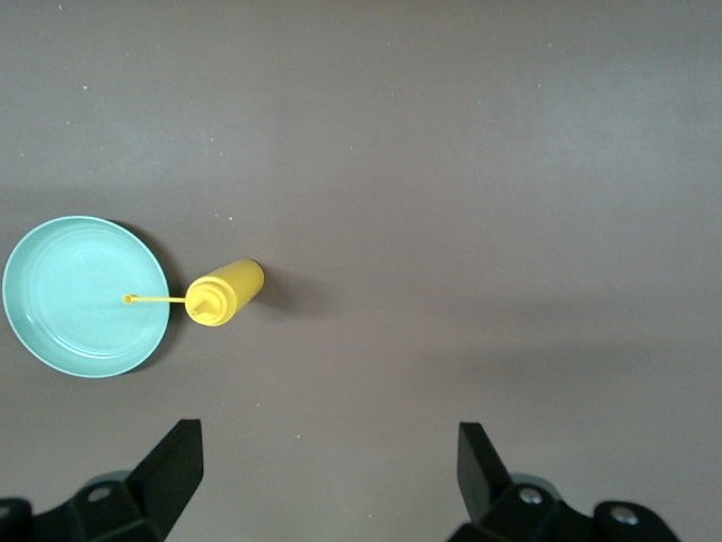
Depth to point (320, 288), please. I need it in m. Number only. 0.545
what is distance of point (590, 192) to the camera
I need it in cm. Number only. 53.1
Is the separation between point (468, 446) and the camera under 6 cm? No.
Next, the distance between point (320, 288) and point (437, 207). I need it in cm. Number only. 17.4
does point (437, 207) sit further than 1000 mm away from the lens No.
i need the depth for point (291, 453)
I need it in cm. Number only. 57.9
